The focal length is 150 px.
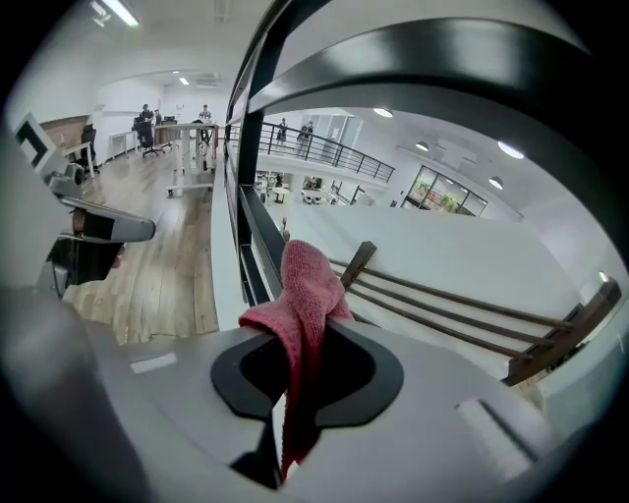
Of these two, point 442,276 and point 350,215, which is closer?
point 442,276

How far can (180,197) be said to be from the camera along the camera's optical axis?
1.14 m

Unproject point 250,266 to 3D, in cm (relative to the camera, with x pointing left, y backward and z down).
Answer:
(15.9, -35.3, 5.1)

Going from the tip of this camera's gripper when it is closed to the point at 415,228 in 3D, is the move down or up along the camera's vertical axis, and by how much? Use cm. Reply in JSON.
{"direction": "up", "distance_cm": 21.4}

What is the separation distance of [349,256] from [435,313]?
1.15 meters

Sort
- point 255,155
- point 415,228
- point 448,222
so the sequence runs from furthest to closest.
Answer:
point 415,228, point 448,222, point 255,155

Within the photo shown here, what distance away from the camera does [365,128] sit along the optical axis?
169.38 inches

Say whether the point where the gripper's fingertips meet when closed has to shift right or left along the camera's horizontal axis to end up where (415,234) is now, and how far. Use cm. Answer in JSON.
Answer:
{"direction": "right", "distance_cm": 92.3}

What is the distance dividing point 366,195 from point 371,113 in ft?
13.51

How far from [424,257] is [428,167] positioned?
6559mm

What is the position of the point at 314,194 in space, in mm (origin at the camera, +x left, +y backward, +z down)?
(-27, -5537, -2025)

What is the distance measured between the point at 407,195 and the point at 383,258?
6.14m

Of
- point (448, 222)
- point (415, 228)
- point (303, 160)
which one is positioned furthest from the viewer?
point (303, 160)

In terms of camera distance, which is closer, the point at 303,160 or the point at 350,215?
the point at 350,215

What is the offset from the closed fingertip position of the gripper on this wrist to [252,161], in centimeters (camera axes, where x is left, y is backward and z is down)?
(11.8, -15.9, -22.6)

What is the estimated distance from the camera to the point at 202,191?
51.70 inches

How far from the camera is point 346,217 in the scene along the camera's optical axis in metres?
1.89

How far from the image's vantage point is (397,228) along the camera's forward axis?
4.333ft

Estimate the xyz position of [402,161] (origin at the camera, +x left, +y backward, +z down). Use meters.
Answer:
(-4.091, -5.649, -3.894)

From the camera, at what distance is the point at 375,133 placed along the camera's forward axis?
4521 mm

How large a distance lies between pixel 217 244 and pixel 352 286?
1.60 meters

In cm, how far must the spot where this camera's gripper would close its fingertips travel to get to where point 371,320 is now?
183.9

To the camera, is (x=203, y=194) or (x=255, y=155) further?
(x=203, y=194)

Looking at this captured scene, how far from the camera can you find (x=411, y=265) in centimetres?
121.9

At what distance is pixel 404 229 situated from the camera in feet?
4.14

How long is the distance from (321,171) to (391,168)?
12.850 ft

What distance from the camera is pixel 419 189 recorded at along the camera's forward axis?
5511mm
